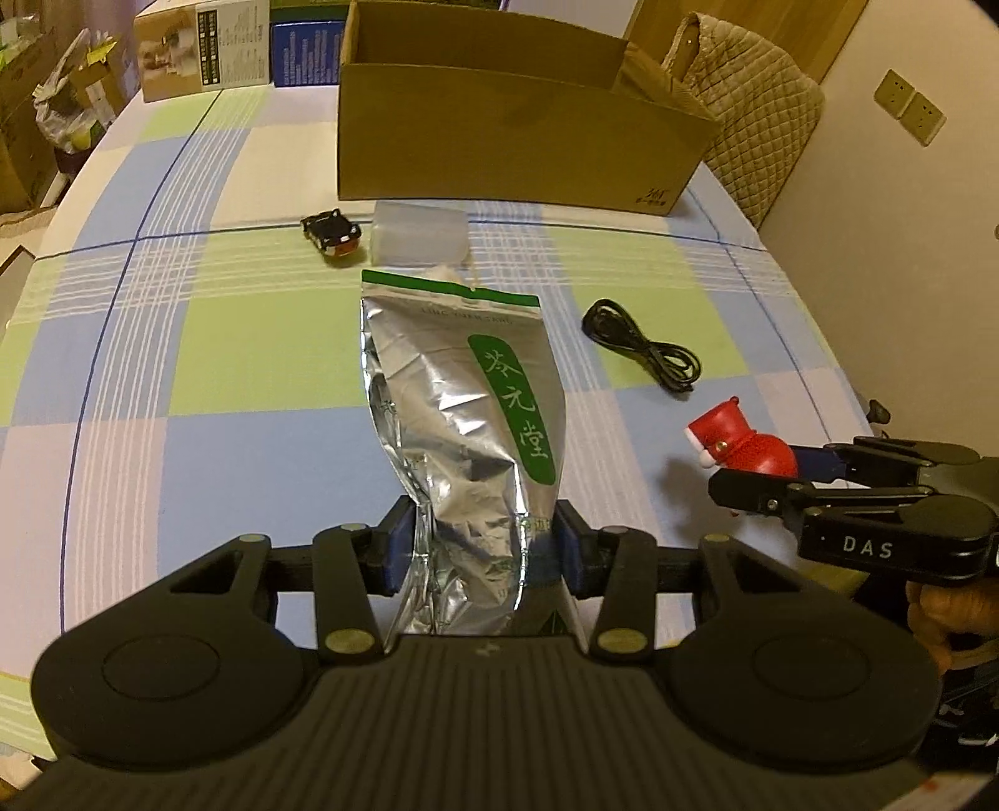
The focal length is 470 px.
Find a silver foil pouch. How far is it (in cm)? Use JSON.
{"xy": [466, 398], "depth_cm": 14.1}
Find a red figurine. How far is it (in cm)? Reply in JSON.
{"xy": [719, 435], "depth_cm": 21.5}
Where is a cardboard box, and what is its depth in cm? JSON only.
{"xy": [456, 102], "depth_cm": 29.5}
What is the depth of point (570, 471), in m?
0.278
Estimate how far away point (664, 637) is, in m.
0.233
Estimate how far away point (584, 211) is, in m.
0.420
